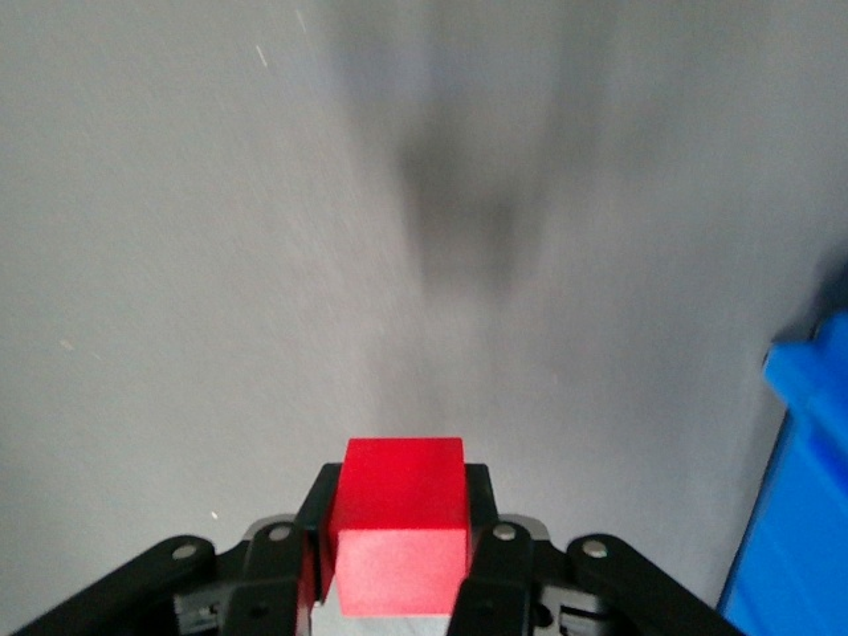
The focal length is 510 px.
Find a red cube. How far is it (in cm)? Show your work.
Position in the image: (399, 522)
Edges: (330, 527), (468, 527)
Size in the image = 468 - 330 = 138 px
Actual size ≈ 3.3 cm
Distance = focal length × actual size / size in the image = 510 × 3.3 / 138 = 12.2 cm
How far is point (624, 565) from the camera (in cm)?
10.3
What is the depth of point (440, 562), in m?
0.126
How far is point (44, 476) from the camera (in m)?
0.264
